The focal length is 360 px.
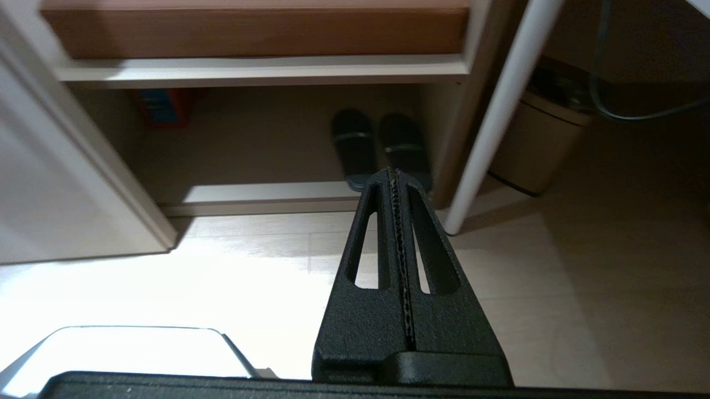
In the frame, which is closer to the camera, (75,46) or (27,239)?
(75,46)

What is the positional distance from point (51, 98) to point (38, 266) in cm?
55.4

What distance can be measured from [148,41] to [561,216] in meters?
1.00

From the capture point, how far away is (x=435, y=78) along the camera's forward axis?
619 millimetres

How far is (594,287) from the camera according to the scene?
0.84 m

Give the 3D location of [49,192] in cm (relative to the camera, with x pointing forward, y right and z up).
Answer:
(66.1, -56.8, 1.7)

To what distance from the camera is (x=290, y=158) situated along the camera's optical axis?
3.172 ft

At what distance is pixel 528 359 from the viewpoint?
75.2 cm

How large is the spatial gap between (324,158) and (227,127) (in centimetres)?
30.1

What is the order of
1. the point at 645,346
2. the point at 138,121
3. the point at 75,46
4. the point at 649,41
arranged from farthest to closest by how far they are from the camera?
the point at 649,41 → the point at 138,121 → the point at 645,346 → the point at 75,46

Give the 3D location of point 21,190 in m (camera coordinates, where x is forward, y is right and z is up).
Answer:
(0.648, -0.608, 0.019)

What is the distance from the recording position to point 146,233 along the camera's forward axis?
2.599 feet

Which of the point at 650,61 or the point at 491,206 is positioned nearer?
the point at 491,206

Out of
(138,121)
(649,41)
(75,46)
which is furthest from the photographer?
(649,41)

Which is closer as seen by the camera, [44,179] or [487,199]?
[44,179]

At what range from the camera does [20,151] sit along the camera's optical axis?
0.58 meters

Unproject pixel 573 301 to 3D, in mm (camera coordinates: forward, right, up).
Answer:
(821, 503, -231)

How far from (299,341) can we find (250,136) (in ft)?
1.86

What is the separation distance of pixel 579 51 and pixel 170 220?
1270 mm

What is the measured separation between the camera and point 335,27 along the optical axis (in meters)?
0.59

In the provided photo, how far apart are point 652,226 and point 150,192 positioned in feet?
4.26

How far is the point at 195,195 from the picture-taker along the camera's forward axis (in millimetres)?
900

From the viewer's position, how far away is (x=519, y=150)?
91.2 centimetres
